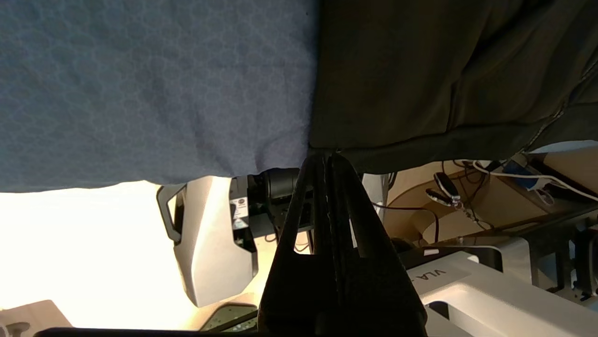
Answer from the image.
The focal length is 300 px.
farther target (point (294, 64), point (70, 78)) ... point (294, 64)
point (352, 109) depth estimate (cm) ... 17.5
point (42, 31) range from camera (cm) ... 10.3
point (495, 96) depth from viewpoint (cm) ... 20.2
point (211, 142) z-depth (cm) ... 17.1
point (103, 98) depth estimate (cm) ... 12.5
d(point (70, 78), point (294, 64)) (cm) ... 9.6
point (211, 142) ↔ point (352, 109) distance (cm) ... 8.2
